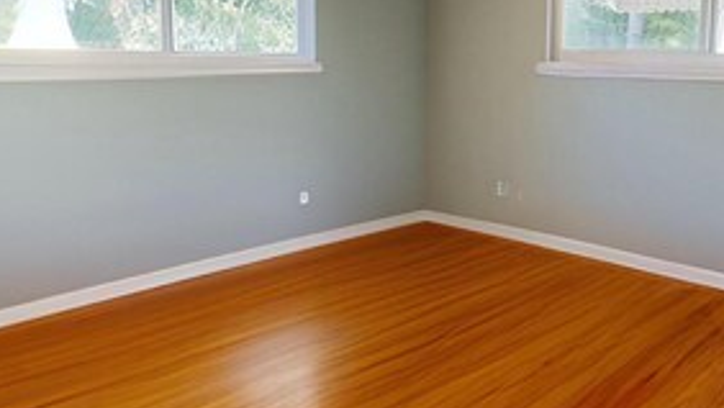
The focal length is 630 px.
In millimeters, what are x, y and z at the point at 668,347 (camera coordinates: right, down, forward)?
(1352, 610, 2808)

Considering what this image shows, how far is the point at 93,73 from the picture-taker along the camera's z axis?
126 inches

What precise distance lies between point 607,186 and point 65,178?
9.99ft

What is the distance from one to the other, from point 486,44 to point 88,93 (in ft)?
8.44

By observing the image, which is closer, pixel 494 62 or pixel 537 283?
pixel 537 283

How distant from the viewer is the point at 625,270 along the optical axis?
3.76 meters

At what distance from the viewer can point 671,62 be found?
3.41 metres

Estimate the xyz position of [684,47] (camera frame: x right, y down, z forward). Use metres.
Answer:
(1.84, -0.90, 3.39)

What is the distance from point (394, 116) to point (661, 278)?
2087mm

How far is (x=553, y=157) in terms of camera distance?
161 inches

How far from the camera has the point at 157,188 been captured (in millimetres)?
3572

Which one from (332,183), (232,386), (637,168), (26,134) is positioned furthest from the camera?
(332,183)

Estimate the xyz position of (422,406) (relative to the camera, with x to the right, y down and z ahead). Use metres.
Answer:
(0.23, 0.71, 2.42)

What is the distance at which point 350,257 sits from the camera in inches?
162

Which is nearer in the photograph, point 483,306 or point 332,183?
point 483,306

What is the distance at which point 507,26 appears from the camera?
4.15 m

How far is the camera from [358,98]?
14.4ft

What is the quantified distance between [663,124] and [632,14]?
70 centimetres

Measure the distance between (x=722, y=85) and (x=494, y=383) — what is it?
2.04 meters

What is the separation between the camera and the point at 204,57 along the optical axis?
3625 mm

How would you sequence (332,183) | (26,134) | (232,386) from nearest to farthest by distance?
1. (232,386)
2. (26,134)
3. (332,183)

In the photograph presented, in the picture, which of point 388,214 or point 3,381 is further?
point 388,214

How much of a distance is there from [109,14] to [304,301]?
1816mm
